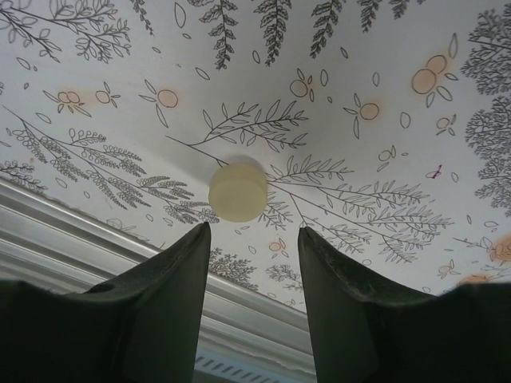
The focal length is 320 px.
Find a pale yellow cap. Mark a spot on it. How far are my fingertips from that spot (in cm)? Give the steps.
Where the fingertips would meet: pixel (253, 230), depth: about 14.9 cm
Pale yellow cap: pixel (238, 187), depth: about 15.1 cm
Forward = object depth - fingertip depth = 15.1 - 14.9 = 0.2 cm
Right of the fingertips: about -0.7 cm
Down from the fingertips: about -2.1 cm
Total distance = sqrt(forward^2 + right^2 + down^2) = sqrt(0.2^2 + (-0.7)^2 + (-2.1)^2) = 2.2 cm
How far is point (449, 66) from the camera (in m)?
0.128
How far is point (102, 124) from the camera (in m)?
0.142
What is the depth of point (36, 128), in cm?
14.3
